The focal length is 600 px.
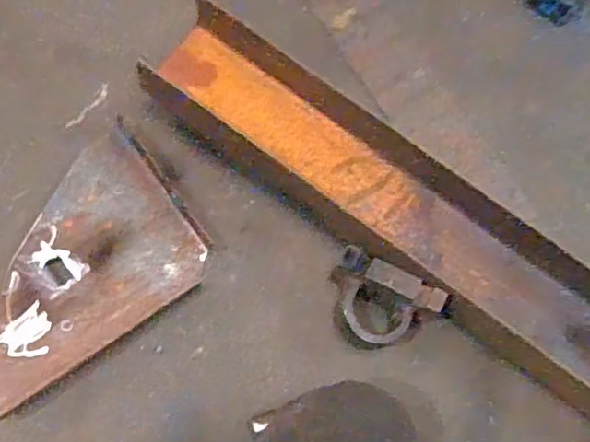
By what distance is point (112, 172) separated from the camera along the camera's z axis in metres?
0.765

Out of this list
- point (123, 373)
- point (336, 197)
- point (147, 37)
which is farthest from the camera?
point (147, 37)

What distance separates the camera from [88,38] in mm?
840

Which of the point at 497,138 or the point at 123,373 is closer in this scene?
the point at 123,373

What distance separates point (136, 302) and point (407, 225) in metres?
0.349

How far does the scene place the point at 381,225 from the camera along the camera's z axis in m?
0.760

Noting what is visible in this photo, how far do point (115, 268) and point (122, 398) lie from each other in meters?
0.160

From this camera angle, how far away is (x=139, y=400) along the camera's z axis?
684mm

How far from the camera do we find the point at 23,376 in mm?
663

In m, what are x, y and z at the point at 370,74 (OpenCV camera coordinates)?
(0.099, -0.197, 0.856)

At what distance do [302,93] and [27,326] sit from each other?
1.471 feet

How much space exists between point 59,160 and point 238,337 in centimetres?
32.9

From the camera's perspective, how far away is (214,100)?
30.55 inches

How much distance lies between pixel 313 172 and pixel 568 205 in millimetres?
345

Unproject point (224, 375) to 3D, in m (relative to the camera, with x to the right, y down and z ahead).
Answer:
(-0.086, 0.189, 0.706)

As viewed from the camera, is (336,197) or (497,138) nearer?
(336,197)

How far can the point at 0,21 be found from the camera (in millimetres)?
853

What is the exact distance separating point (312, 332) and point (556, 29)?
1.859ft

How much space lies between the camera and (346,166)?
77.2cm

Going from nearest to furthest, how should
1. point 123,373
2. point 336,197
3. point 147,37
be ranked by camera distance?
point 123,373, point 336,197, point 147,37

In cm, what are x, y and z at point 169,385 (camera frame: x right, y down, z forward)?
(-15.2, 19.9, 69.3)

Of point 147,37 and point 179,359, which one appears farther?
point 147,37

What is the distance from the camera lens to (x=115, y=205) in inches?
29.49
